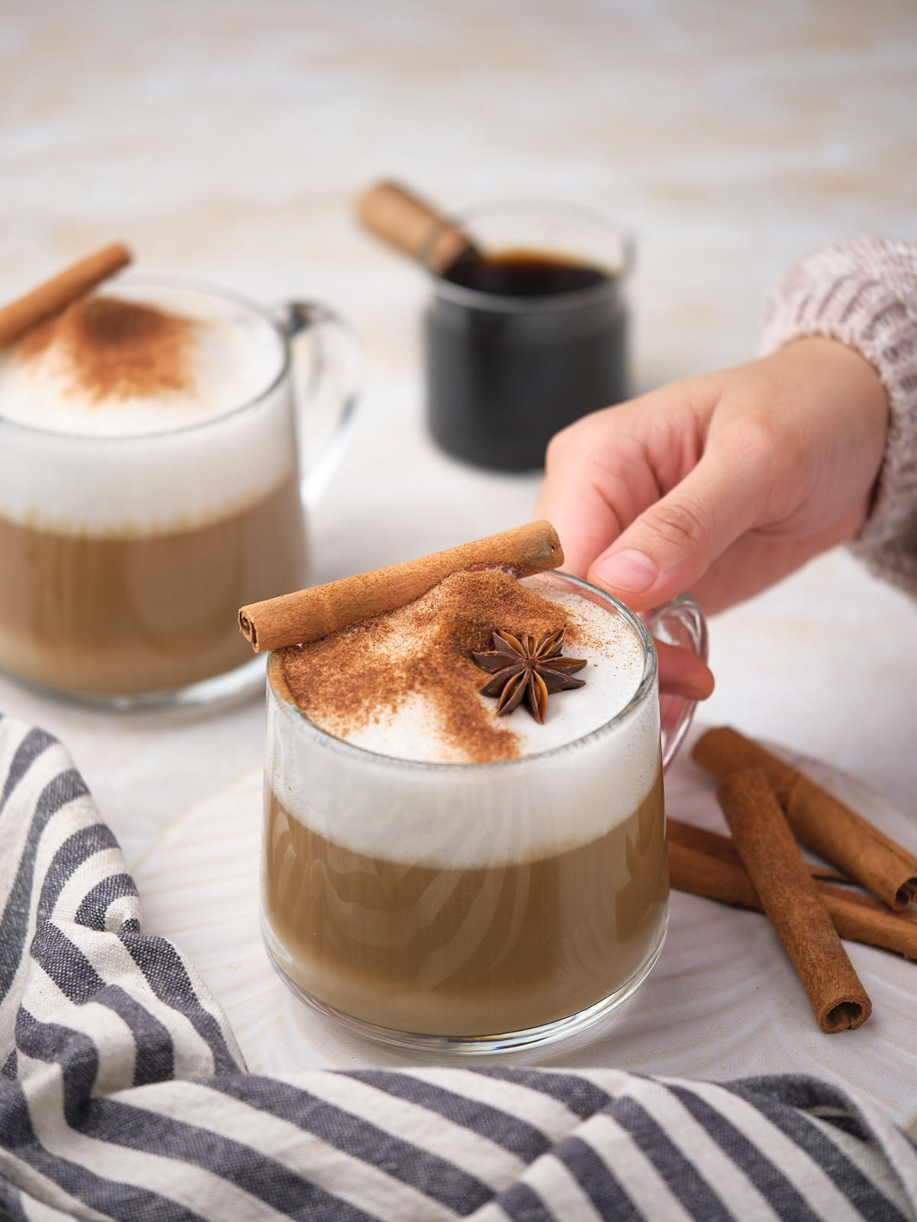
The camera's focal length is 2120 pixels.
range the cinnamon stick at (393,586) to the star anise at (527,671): 5 cm.
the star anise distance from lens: 47 cm.
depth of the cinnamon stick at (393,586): 50 cm.
